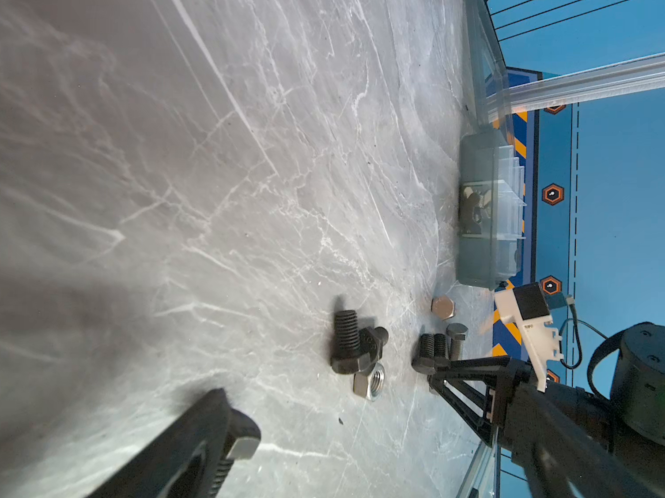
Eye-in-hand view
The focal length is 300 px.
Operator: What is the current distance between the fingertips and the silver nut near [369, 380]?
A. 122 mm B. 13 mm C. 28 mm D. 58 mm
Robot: A
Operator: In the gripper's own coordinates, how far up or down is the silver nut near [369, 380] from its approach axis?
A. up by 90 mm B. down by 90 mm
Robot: B
